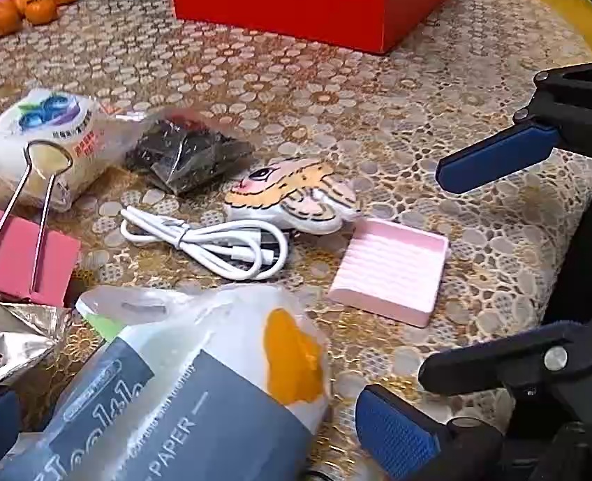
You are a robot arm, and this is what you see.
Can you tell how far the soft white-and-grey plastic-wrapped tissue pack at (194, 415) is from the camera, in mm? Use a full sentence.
The camera sees the soft white-and-grey plastic-wrapped tissue pack at (194, 415) at a depth of 114 mm.
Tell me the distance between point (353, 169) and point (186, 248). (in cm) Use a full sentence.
Point (186, 248) lies at a distance from point (353, 169) of about 10.5 cm.
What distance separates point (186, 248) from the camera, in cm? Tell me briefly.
Looking through the camera, point (186, 248) is about 21.9 cm away.
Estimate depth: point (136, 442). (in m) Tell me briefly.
Point (136, 442) is at a depth of 0.106 m.
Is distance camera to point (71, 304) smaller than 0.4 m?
Yes.
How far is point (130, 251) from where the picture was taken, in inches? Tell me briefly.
The distance from the camera to point (130, 251) is 9.0 in.
